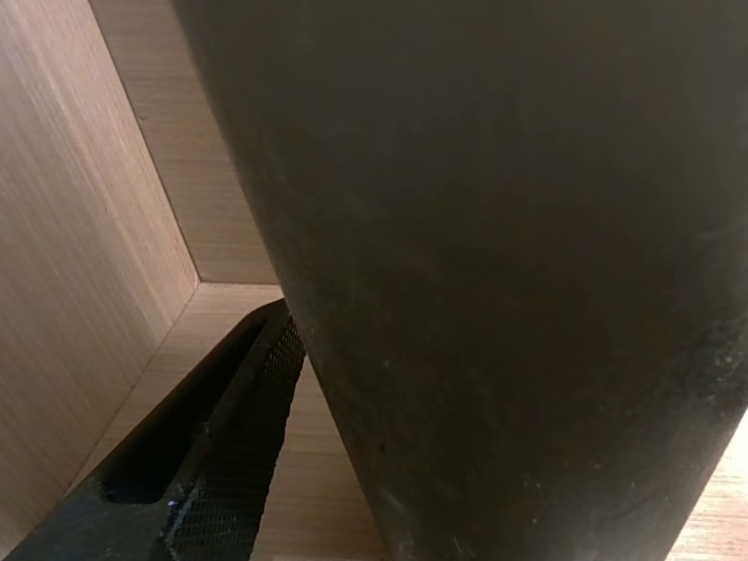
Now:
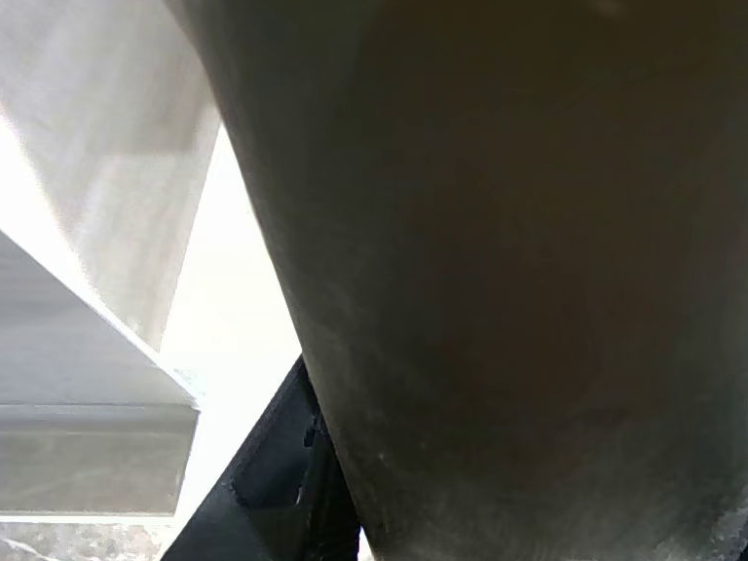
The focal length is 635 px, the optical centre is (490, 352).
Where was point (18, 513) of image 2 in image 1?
out of view
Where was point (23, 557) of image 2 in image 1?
out of view
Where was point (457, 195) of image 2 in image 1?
moved
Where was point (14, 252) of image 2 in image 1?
out of view
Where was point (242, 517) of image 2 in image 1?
on the gripper
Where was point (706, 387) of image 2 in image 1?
on the gripper
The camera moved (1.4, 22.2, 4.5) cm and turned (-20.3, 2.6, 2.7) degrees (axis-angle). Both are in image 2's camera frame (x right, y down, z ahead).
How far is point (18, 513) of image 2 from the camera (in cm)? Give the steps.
Match in image 1: out of view, so can't triangulate
Depth by eye ≈ 50.6 cm
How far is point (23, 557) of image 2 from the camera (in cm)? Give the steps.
Match in image 1: out of view, so can't triangulate
Depth by eye ≈ 50.5 cm
